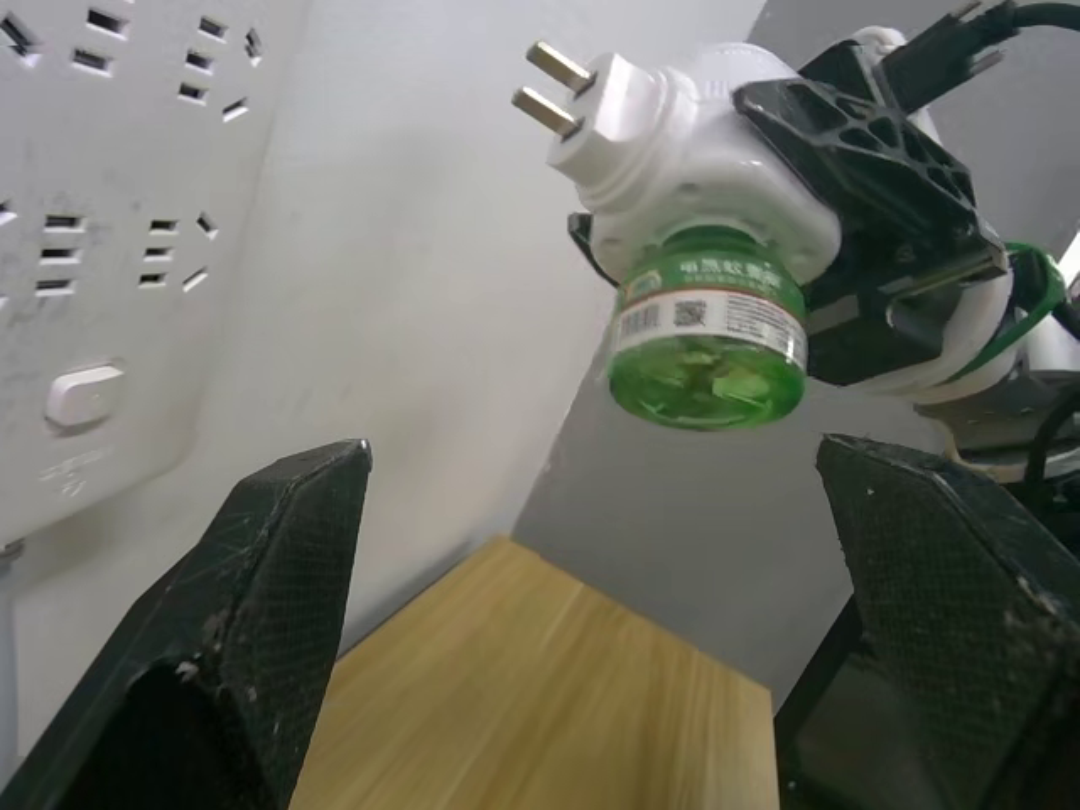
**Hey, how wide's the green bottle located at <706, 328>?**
Probably around 1.6 inches.

